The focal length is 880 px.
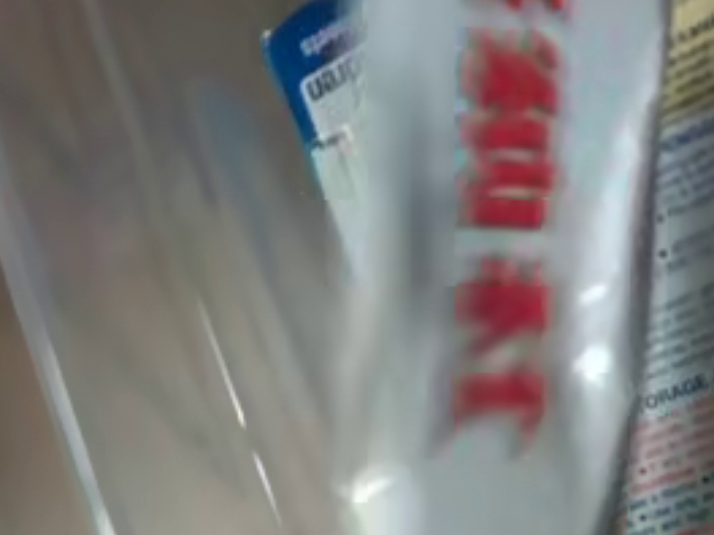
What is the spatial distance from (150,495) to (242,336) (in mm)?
50

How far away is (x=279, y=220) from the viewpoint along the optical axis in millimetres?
216

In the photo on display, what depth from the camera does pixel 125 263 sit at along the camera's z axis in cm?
23.6

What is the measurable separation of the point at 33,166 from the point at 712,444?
193mm

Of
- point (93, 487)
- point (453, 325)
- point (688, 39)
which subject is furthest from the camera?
point (93, 487)

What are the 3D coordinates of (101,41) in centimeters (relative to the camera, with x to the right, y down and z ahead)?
(-6.6, -5.9, 24.3)

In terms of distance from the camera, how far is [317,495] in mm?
207

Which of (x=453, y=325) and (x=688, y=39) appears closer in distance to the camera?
(x=453, y=325)

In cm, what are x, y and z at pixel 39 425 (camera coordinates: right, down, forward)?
(-8.6, 4.3, 24.6)

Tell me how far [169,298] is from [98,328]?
0.078 feet

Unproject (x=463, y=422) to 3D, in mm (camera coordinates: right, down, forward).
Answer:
(8, 12, 67)

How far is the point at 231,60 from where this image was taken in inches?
8.85

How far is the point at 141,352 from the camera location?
23.2cm

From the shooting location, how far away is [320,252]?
210 mm

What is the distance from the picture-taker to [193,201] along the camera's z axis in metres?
0.227

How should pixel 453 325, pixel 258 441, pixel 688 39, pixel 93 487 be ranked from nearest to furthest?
1. pixel 453 325
2. pixel 688 39
3. pixel 258 441
4. pixel 93 487

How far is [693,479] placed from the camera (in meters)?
0.137

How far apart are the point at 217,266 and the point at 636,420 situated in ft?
0.384

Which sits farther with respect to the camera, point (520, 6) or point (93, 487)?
point (93, 487)

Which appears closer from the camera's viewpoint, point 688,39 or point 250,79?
point 688,39

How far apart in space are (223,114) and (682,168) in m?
0.121

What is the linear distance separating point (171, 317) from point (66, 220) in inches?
1.70

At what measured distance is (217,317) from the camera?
22.2 centimetres
